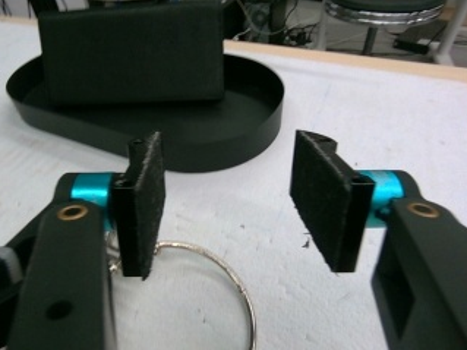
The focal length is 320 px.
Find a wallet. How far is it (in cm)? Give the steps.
Location: (135, 53)
Edges: (43, 59), (221, 49)
Apparent size = √((221 − 43)² + (59 − 49)²) = 178 px
Real size ≈ 18.2 cm
Distance from the camera = focal length × real size / apparent size = 320 × 18.2 / 178 = 32.7 cm
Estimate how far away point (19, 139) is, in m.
0.305
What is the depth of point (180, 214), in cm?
22.2
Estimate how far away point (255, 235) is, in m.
0.205
